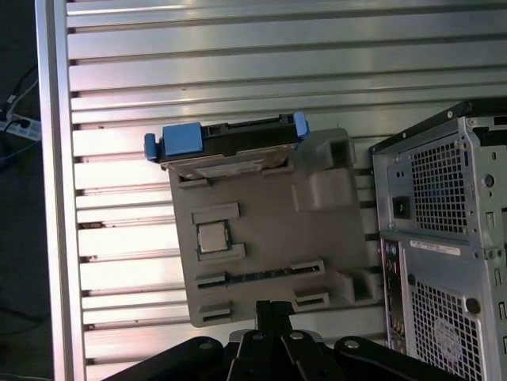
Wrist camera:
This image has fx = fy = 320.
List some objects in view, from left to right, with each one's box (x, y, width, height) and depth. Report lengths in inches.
- white power strip: [0, 114, 41, 27]; 46.8 in
- silver computer case: [372, 108, 135, 272]; 10.7 in

